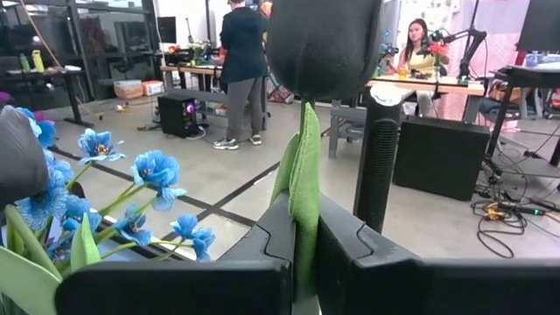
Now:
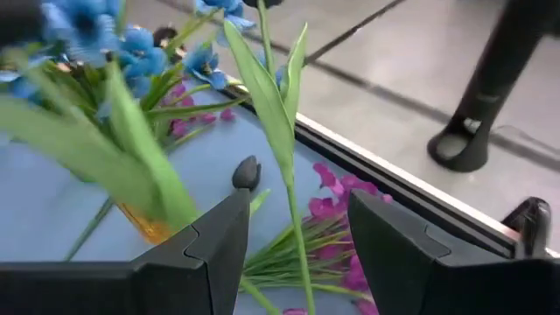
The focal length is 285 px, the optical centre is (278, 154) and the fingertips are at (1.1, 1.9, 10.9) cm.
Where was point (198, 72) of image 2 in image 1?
[125, 231]
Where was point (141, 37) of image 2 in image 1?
[78, 205]
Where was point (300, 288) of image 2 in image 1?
out of view
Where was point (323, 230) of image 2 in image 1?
out of view
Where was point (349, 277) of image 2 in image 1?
out of view
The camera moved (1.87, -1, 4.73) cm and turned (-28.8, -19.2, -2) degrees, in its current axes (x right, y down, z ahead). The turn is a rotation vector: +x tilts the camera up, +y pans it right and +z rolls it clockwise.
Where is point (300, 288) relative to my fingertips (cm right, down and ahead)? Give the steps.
Same point in image 1: out of view, so can't triangulate
Estimated depth ≈ 25.9 cm
Right of the camera = (x − centre x) × depth / focal length = (300 − 278) × 25.9 / 285 = 2.0 cm
Down from the camera = (y − centre y) × depth / focal length = (288 − 154) × 25.9 / 285 = 12.2 cm
From the fingertips = (right, down, depth) − fingertips = (2.0, 12.2, 25.9) − (1.1, 1.9, 10.9) = (0.9, 10.3, 15.0) cm
Between the fingers? no
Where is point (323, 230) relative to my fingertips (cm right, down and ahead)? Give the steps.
Same point in image 1: out of view, so can't triangulate
Estimated depth ≈ 27.8 cm
Right of the camera = (x − centre x) × depth / focal length = (323 − 278) × 27.8 / 285 = 4.4 cm
Down from the camera = (y − centre y) × depth / focal length = (230 − 154) × 27.8 / 285 = 7.4 cm
From the fingertips = (right, down, depth) − fingertips = (4.4, 7.4, 27.8) − (1.1, 1.9, 10.9) = (3.3, 5.5, 16.9) cm
Between the fingers? no
